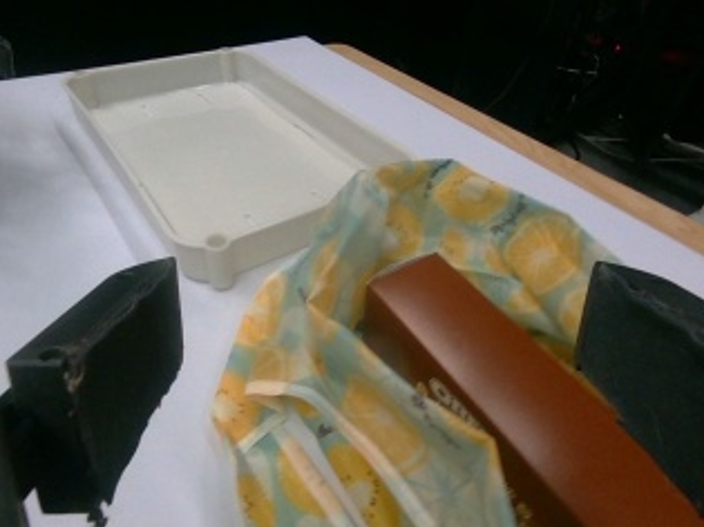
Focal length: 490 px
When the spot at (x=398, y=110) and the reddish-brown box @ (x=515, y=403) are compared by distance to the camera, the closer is the reddish-brown box @ (x=515, y=403).
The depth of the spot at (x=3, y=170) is 0.403 m.
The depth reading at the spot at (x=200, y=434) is 0.245 m.
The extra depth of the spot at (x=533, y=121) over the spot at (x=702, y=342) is 1.605 m.
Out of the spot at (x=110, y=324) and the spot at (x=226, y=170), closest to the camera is the spot at (x=110, y=324).
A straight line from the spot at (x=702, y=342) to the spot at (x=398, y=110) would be 0.522 m long.
